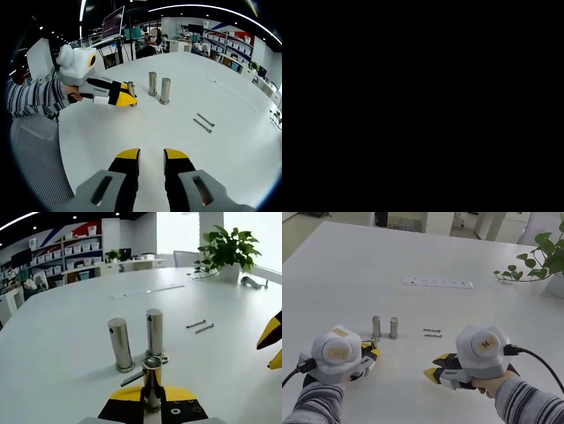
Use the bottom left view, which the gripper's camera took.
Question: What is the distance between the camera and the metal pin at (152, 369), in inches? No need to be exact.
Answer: approx. 3 inches

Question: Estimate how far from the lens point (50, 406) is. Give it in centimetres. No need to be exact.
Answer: approx. 11 centimetres

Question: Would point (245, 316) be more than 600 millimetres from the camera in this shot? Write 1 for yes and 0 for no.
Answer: 0

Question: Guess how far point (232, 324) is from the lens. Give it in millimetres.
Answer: approx. 245 millimetres

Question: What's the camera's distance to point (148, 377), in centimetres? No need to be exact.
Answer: approx. 9 centimetres

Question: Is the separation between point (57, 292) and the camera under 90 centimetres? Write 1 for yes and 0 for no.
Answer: 1

